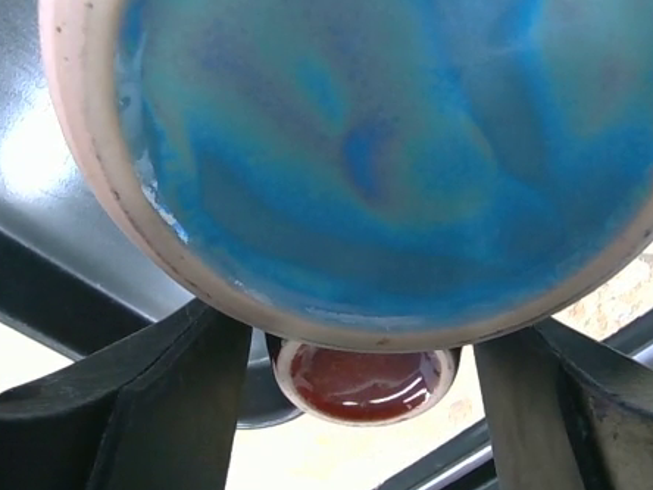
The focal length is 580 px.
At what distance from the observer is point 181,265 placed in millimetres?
81

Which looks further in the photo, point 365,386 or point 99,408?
point 365,386

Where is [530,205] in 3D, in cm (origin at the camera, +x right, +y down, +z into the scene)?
(2.6, -0.5, 7.1)

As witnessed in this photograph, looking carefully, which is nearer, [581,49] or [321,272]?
[581,49]

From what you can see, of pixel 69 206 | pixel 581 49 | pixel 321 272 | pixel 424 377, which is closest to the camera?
pixel 581 49

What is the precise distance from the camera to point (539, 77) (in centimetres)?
6.2

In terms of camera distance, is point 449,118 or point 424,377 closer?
point 449,118

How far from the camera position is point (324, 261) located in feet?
0.257

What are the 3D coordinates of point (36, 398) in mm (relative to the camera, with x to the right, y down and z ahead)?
(-36, 19, 75)

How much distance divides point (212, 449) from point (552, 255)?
0.076 meters

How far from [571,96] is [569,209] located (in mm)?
15

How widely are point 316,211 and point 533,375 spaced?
48mm

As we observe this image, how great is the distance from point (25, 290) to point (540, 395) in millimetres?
198

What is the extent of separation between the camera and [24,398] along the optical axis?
7.5 centimetres

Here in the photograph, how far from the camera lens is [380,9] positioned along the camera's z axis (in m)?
0.060

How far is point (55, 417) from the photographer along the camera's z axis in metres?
0.061

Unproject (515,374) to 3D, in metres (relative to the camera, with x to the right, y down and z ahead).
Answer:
(0.035, 0.024, 0.107)

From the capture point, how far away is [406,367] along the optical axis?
131 mm

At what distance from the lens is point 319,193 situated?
73 mm

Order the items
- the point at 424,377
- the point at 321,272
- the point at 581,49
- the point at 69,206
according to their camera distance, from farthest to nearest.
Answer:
the point at 69,206 > the point at 424,377 > the point at 321,272 > the point at 581,49

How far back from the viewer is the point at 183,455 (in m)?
0.098

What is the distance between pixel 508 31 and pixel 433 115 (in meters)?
0.012
